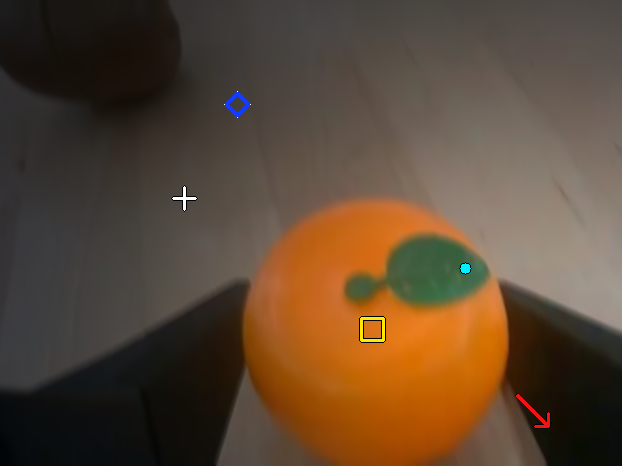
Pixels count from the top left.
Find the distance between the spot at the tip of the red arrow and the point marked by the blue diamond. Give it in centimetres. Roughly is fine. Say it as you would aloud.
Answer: fifteen centimetres
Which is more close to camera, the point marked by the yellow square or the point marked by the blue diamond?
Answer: the point marked by the yellow square
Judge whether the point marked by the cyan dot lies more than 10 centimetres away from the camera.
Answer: no
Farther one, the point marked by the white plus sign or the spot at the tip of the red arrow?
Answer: the point marked by the white plus sign
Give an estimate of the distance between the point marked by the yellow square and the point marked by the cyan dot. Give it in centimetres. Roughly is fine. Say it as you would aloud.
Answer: two centimetres
